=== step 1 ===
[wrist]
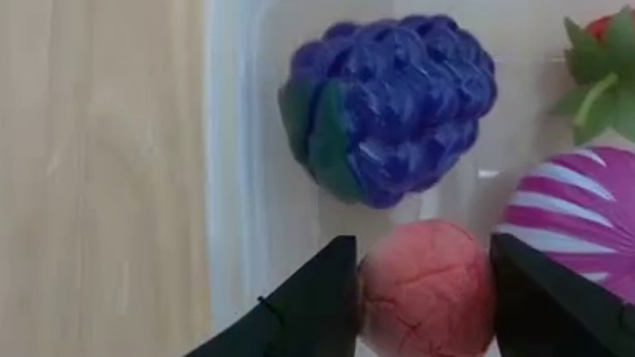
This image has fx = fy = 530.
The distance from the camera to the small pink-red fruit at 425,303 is 9.2 cm.
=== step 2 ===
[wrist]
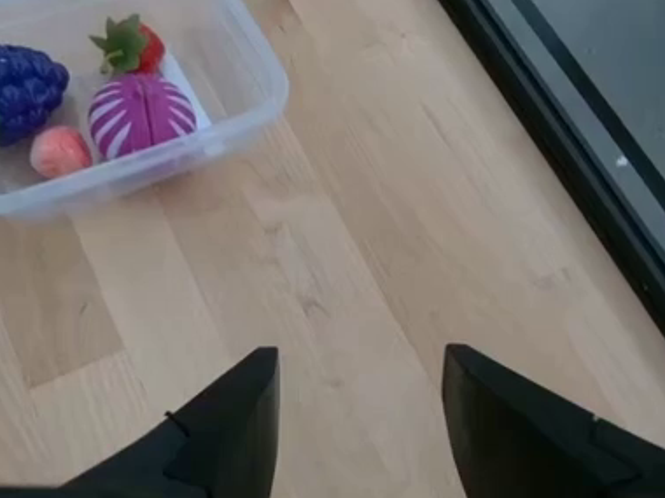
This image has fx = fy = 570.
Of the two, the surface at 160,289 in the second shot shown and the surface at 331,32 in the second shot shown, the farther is the surface at 331,32 in the second shot shown.
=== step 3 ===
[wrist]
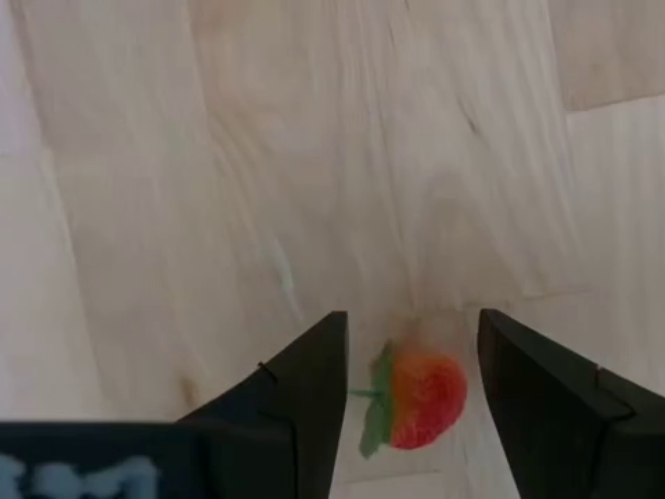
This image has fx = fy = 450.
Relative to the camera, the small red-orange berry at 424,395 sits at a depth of 11.4 cm.
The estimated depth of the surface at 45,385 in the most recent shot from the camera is 14.2 cm.
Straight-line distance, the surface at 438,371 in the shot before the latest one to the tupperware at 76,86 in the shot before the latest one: 26.2 cm.
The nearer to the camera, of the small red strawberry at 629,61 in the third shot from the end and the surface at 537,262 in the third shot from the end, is the surface at 537,262 in the third shot from the end.
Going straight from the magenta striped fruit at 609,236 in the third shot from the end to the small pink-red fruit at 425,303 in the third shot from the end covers 6.0 cm.
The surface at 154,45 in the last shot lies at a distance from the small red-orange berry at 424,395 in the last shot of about 12.1 cm.
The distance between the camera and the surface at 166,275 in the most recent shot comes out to 13.3 cm.
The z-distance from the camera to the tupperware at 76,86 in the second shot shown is 32.2 cm.
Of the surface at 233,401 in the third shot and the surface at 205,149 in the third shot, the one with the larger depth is the surface at 205,149 in the third shot.
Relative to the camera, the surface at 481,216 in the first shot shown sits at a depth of 16.3 cm.
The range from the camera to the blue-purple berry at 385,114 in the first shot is 12.0 cm.
